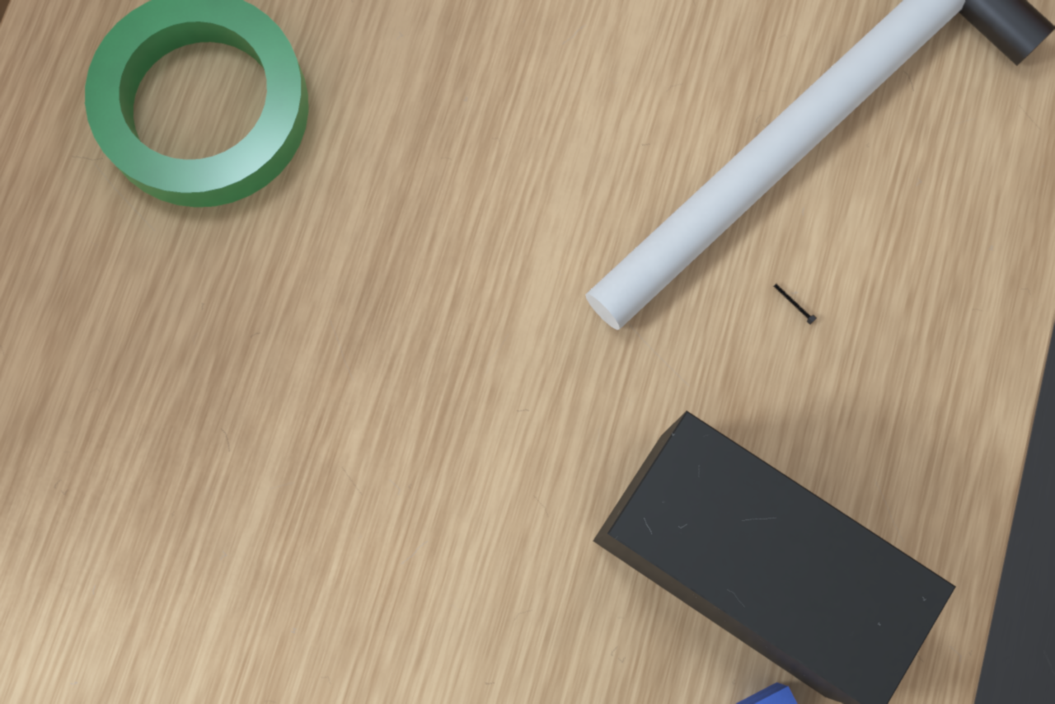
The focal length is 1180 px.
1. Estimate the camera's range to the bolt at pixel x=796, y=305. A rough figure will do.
Approximately 61 cm.
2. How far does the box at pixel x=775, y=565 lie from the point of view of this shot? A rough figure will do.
Approximately 50 cm.
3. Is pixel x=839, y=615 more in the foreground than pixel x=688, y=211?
Yes.
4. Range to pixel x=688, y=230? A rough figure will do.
Approximately 60 cm.
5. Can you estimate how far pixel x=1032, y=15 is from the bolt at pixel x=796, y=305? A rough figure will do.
Approximately 20 cm.
